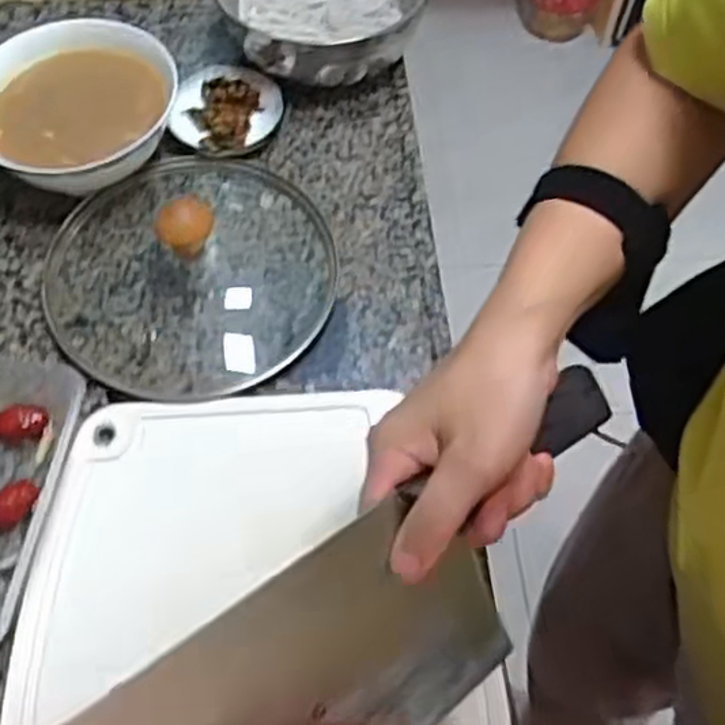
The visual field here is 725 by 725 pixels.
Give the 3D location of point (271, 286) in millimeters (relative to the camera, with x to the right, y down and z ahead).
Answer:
(-66, -56, 620)

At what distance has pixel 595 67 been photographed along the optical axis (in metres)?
1.93

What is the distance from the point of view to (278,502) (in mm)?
563

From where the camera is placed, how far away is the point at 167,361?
589 millimetres

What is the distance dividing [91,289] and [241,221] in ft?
0.40

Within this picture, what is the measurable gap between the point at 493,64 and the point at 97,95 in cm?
133.5

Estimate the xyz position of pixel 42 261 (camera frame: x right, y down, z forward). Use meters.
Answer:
(-0.236, -0.074, 0.625)

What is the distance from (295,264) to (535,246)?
25.1 centimetres

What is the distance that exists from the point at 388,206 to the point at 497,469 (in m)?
0.32

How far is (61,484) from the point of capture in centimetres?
53.6

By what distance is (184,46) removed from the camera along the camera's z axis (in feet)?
2.45

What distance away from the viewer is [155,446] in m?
0.56

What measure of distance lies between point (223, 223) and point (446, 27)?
128.5cm

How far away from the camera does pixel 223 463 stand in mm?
562

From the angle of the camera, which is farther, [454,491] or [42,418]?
[42,418]

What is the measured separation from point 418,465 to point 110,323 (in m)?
0.29

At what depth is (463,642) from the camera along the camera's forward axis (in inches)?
16.52

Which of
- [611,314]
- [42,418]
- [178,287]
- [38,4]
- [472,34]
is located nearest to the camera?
[611,314]

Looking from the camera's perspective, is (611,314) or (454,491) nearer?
(454,491)

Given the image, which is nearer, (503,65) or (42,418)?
(42,418)

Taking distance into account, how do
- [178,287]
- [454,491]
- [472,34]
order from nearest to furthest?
[454,491]
[178,287]
[472,34]

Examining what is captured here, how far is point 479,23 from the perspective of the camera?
1806 millimetres

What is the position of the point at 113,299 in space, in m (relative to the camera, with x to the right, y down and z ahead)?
(-0.177, -0.045, 0.610)
